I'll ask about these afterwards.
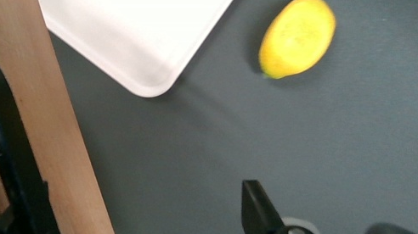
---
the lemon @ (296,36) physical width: 57 millimeters.
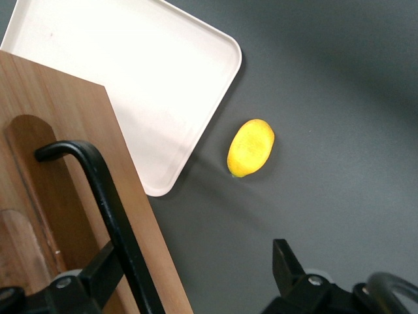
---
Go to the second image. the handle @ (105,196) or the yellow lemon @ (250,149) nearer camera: The handle.
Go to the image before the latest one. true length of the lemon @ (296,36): 88 millimeters.
